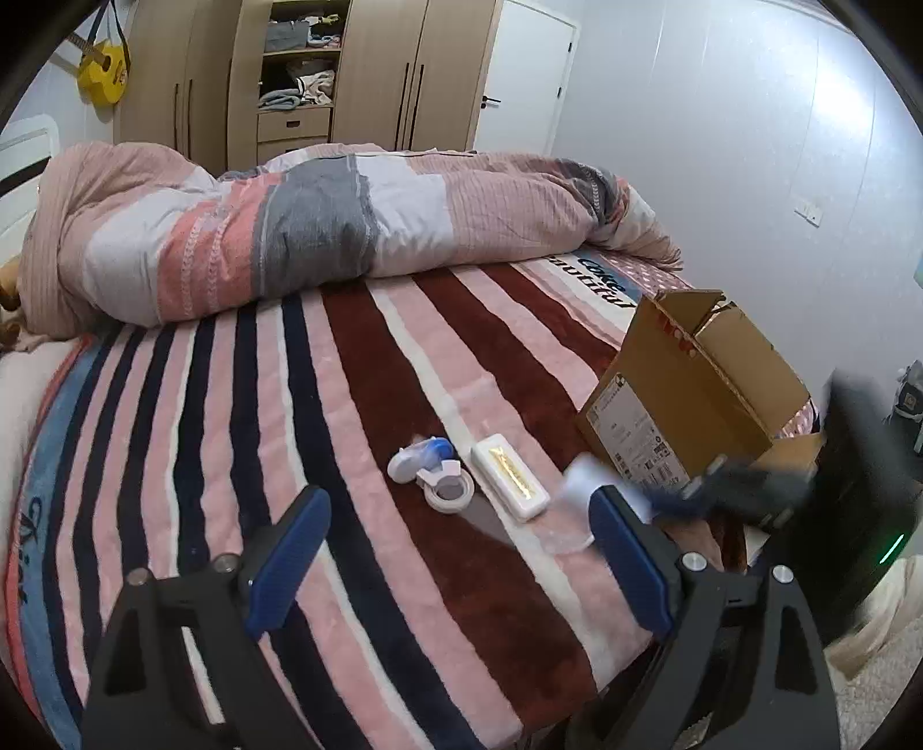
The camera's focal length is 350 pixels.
### which of the blanket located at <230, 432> and the open cardboard box located at <692, 398> does the camera see from farther away
the blanket

### I need to know which is nearer the camera, the white-and-blue case or the rolled duvet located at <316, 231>.
the white-and-blue case

### Determine the distance from the white box located at <508, 476> to the rolled duvet. Answer in inches.
16.3 inches

### So how far away from us is the white box located at <508, 476> in this picture? Answer in inches.
11.9 inches

### how wide the white box located at <508, 476> is? Answer in inches.
1.5 inches

